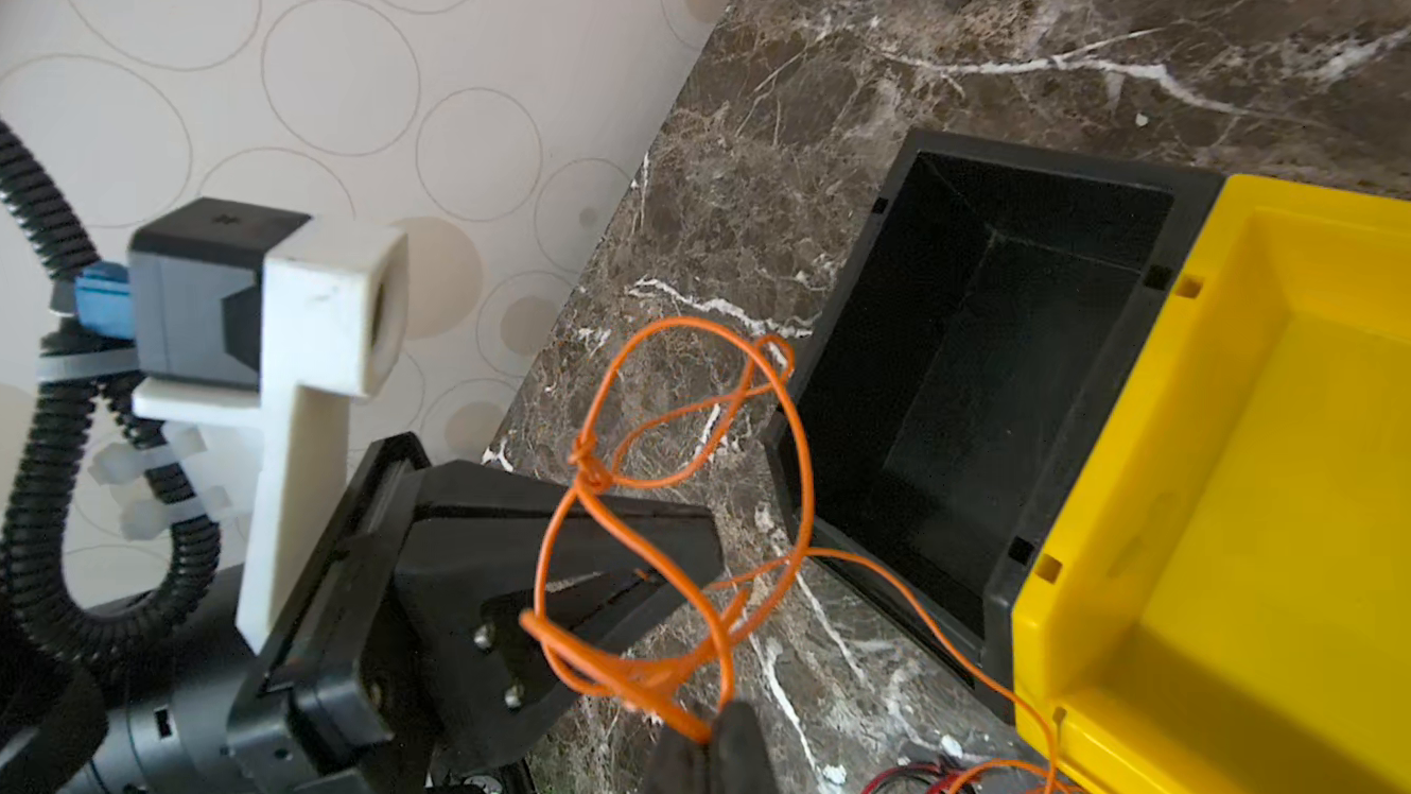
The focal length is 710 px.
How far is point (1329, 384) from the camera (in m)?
0.239
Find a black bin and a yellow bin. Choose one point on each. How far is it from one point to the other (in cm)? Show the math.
Black bin: at (983, 324), depth ≈ 33.5 cm
Yellow bin: at (1373, 606), depth ≈ 21.7 cm
Offset across the image ≈ 11.1 cm
Depth offset = 33.5 - 21.7 = 11.8 cm
Distance = sqrt(offset across the image^2 + depth offset^2) = sqrt(11.1^2 + 11.8^2) = 16.2 cm
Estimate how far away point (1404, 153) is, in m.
0.249
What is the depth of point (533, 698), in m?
0.189
